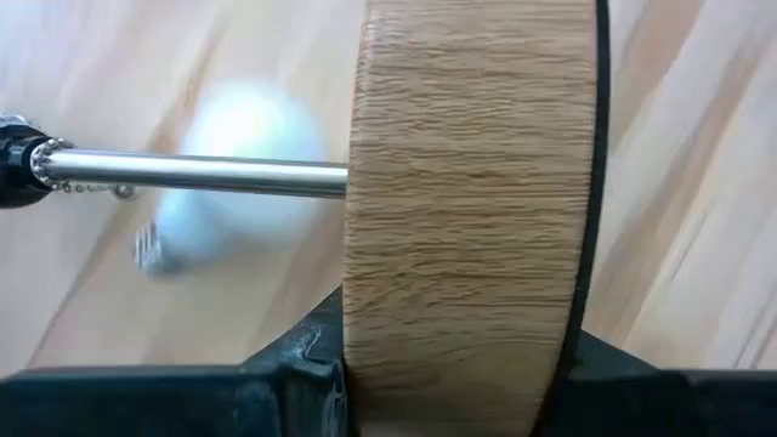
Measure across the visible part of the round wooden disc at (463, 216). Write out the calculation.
Actual size ≈ 3.7 cm
Endpoints: (346, 211), (596, 223)
Apparent size = √((596 - 346)² + (223 - 211)²) = 250 px
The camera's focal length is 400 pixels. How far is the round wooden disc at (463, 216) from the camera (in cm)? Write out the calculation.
Distance = focal length × actual size / apparent size = 400 × 3.7 / 250 = 5.9 cm
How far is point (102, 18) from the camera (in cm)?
20.0
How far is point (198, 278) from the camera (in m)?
0.202
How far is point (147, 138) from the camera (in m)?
0.201
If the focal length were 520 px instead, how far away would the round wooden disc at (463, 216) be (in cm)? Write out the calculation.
Distance = focal length × actual size / apparent size = 520 × 3.7 / 250 = 7.7 cm
